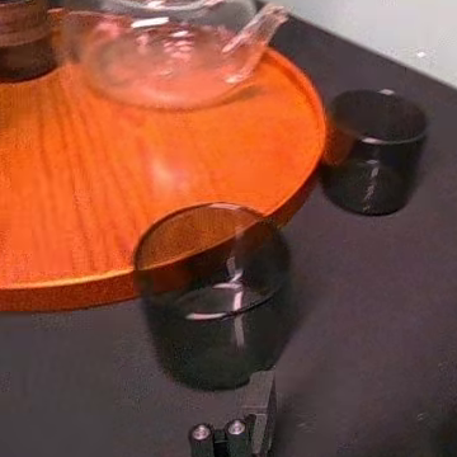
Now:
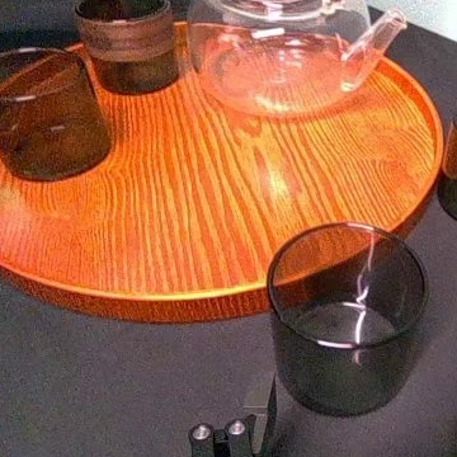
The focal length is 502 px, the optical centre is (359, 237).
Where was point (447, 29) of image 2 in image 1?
[338, 27]
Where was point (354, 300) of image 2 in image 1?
[228, 280]
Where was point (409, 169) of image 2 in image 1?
[293, 157]
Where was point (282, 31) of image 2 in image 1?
[163, 21]
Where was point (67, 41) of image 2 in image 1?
out of view
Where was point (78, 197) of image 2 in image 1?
out of view
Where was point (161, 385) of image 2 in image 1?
[30, 372]
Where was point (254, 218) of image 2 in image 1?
[135, 206]
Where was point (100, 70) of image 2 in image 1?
out of view
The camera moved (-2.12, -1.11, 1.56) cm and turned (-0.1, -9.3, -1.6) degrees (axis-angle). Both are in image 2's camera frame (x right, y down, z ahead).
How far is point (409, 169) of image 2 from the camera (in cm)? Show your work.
Same point in image 1: (293, 157)
Lens distortion: small
With the camera's turn undone = (293, 157) rotated by (0.1, 9.3, 1.6) degrees = (377, 156)
Parallax in x = 377 - 409 = -32 px
Pixels from centre = 377 - 359 = 18 px
Depth = (focal length * move right - pixels from centre * move ahead) / parallax = (502 * (-2.12) - 18 * 1.56) / (-32) = (-1064.24 - 28.08) / (-32) = -1092.32 / (-32) = 34.1 cm
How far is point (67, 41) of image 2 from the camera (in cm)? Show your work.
Same point in image 1: out of view, so can't triangulate
Estimated depth ≈ 47.5 cm
